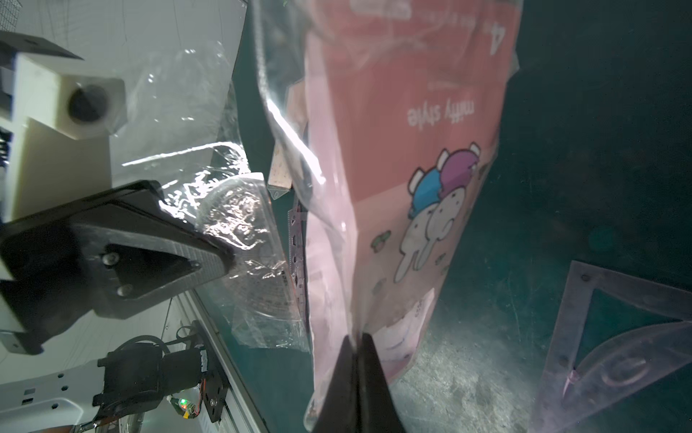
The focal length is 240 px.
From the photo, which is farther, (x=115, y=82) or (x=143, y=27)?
(x=143, y=27)

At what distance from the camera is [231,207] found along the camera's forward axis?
0.14m

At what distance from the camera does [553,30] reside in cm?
18.2

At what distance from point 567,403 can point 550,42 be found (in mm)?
230

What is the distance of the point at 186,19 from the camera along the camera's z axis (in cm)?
55.3

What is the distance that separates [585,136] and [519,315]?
0.12 m

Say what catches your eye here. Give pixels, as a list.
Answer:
- pink cartoon card [404,157]
- narrow marked strip [296,240]

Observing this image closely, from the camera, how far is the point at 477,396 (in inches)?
6.92

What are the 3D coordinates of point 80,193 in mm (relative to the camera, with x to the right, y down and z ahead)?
(-138, -9, 124)

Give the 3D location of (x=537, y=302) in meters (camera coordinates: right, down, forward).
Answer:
(0.126, 0.056, 0.162)

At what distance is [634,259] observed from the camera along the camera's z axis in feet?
0.45

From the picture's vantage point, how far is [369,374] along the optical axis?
0.240 feet

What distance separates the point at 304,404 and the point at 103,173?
29.2 cm

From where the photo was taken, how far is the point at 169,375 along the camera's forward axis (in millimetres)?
406

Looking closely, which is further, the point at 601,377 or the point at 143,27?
the point at 143,27

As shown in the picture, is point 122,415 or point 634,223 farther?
point 122,415

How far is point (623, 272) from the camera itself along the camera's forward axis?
140 millimetres

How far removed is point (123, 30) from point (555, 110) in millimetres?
738
